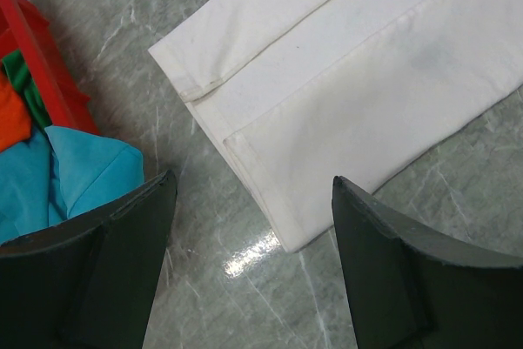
Operator: left or right to line up w/ the teal cloth at (46, 183)? Tell me briefly.
Robot: Left, judging by the image.
Operator: How far to go forward till I'm level with the teal cloth at (46, 183)? I need it in mm. Tell me briefly.
Robot: Approx. 103 mm.
